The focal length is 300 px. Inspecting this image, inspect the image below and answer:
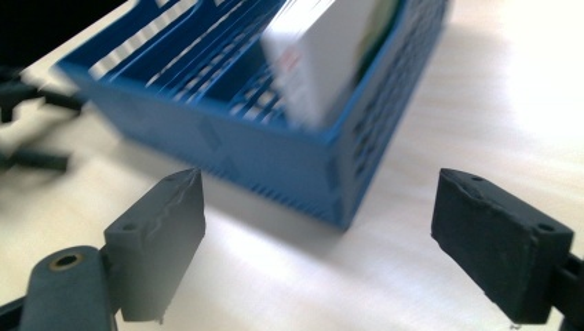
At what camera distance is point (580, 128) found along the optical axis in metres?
0.205

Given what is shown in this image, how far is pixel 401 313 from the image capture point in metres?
0.159

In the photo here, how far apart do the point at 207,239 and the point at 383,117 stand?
5.74 inches

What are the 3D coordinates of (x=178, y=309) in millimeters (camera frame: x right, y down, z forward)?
(-71, 91, 187)

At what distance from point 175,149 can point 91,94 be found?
84 millimetres

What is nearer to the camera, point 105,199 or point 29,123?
point 105,199

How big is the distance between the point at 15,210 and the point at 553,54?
0.499 meters

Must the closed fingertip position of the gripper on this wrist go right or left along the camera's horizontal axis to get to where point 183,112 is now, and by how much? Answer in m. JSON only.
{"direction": "left", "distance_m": 0.071}

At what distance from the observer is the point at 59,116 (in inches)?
14.42

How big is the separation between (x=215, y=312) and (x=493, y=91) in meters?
0.265

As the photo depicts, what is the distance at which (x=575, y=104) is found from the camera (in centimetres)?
21.9

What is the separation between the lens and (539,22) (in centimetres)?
28.4

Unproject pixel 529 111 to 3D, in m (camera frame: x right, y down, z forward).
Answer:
(0.179, -0.041, 0.223)

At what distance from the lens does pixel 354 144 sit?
15.3cm

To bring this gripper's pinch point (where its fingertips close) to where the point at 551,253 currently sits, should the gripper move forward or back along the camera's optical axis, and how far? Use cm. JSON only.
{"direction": "back", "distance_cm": 5.2}

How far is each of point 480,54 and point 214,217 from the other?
276 mm

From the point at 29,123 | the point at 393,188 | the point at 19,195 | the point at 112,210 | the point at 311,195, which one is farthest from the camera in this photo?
the point at 29,123

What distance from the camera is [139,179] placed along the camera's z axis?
267 millimetres

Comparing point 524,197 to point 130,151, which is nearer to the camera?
point 524,197

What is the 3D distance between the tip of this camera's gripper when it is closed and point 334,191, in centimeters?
4.7

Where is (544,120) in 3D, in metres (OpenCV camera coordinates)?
(0.183, -0.032, 0.215)

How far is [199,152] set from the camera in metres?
0.216

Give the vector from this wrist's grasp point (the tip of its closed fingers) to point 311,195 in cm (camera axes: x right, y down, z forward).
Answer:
(0.3, 1.1, 6.3)

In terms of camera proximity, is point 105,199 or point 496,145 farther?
point 105,199

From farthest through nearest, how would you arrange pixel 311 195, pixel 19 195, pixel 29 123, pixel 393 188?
1. pixel 29 123
2. pixel 19 195
3. pixel 393 188
4. pixel 311 195

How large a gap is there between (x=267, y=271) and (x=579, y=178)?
201 millimetres

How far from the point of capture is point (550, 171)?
0.190 metres
